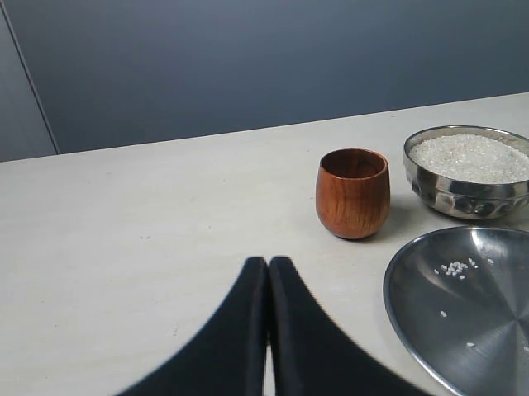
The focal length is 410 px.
- What is the true 3D distance from the cup at x=352, y=192 to the bowl at x=468, y=171, in m? Use a full sentence.
- distance from the cup to the bowl is roughly 0.125 m
- I'd like to know the width of the cup. [m] Tell me briefly.
- The cup measures 0.070 m across.
- Depth of the bowl from the viewer, in m? Use a full sentence.
- In camera coordinates, the bowl has a depth of 0.407 m.
